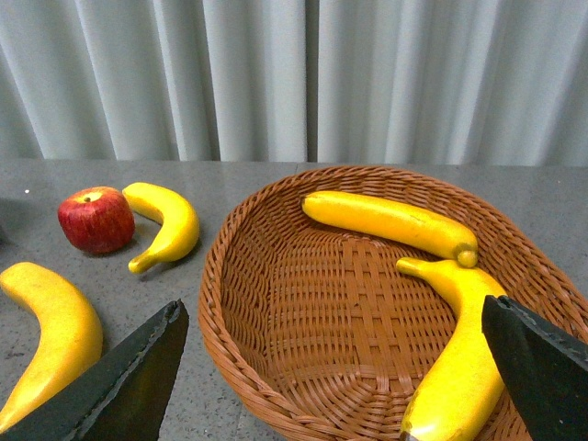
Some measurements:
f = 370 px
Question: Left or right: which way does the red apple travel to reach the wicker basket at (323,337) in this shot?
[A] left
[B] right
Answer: [B]

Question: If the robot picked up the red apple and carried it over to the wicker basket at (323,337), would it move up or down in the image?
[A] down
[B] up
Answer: [A]

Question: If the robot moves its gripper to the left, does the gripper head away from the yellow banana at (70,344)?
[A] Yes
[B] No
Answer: [B]

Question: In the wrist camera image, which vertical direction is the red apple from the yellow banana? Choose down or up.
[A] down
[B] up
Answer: [B]

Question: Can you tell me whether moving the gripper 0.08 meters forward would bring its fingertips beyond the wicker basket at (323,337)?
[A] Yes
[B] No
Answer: [B]

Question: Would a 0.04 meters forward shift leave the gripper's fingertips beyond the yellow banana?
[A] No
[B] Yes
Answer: [A]

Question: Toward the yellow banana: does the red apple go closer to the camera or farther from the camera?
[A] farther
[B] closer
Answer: [B]

